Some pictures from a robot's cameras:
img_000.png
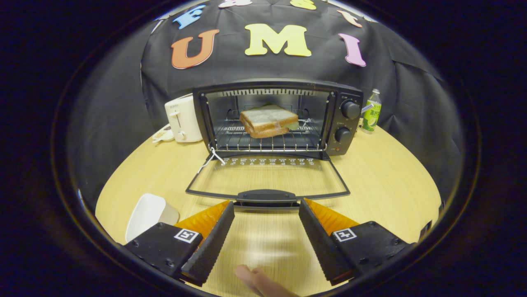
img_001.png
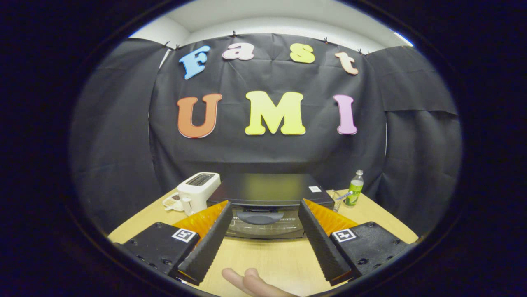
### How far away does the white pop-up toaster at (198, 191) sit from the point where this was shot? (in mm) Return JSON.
{"result_mm": 371}

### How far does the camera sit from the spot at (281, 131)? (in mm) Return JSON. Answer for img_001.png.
{"result_mm": 709}

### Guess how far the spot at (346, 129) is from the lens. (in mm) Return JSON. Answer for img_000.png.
{"result_mm": 226}

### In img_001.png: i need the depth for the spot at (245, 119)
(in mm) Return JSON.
{"result_mm": 701}

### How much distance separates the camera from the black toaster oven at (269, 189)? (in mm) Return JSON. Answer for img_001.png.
{"result_mm": 358}

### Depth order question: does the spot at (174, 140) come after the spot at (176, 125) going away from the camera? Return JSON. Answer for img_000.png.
{"result": true}

